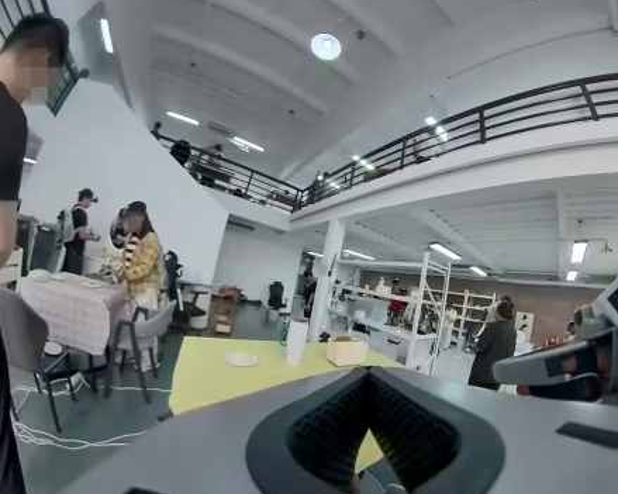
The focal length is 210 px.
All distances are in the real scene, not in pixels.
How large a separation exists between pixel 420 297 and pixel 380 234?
128.78 inches

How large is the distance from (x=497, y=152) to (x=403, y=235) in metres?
3.48

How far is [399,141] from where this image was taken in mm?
3168

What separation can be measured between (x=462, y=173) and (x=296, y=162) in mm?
6766

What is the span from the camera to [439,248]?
143.96 inches

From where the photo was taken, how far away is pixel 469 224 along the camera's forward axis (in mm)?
3041

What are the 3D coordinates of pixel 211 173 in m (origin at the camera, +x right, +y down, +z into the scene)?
(-2.624, -1.932, 5.578)

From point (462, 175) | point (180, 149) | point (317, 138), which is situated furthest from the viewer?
point (317, 138)

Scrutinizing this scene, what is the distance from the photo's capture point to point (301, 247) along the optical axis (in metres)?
7.69

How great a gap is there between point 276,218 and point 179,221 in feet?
9.08

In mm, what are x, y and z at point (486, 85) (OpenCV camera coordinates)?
(2863, -2978, 2394)

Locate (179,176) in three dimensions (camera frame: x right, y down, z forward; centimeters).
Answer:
(-235.6, -125.5, 366.3)

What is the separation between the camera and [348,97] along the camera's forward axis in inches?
209.85

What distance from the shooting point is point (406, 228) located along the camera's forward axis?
4.30 meters

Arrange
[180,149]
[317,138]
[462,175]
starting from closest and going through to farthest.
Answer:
[462,175] < [180,149] < [317,138]

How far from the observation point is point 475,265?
4822 mm

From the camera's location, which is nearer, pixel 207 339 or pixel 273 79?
pixel 207 339

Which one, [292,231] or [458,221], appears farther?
[292,231]

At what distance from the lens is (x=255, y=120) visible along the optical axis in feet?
23.77

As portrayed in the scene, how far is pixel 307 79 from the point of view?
202.25 inches

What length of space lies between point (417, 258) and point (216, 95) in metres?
8.42

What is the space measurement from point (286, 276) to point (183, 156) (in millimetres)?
4714
